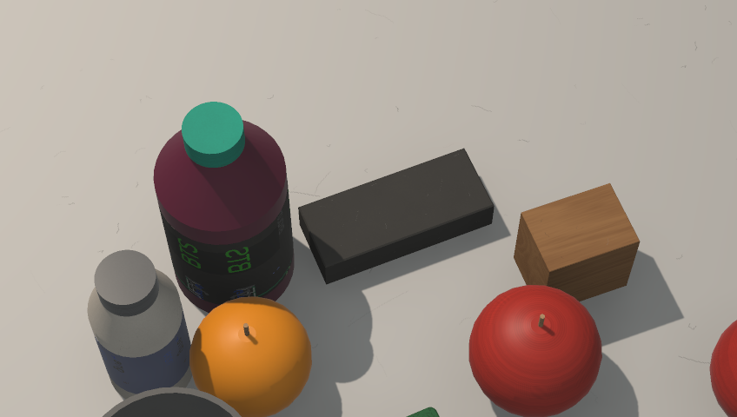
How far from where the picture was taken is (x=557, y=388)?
809 mm

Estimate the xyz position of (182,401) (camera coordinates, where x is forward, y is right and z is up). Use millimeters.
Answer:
(771, -90, -93)

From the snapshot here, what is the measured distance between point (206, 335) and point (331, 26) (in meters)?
0.245

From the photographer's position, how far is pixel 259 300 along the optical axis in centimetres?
83.3

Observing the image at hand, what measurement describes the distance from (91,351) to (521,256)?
0.791 feet

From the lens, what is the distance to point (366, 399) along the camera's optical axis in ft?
2.819

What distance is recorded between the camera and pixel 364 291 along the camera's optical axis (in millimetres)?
891

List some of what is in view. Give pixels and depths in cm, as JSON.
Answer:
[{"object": "bottle", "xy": [225, 208], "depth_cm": 79.2}, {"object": "box", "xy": [395, 215], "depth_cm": 88.9}]

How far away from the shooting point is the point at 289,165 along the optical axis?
93.1cm

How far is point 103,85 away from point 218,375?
0.758 ft

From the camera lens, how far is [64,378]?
0.866m

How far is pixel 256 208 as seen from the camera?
0.798 m

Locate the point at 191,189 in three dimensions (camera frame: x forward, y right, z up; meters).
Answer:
(0.790, -0.087, 0.009)

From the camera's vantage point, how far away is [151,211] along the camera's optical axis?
3.006 ft

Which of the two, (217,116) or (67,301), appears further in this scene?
(67,301)

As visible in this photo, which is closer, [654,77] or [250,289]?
[250,289]

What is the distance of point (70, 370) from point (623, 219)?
1.013 ft

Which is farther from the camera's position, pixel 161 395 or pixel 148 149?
pixel 148 149
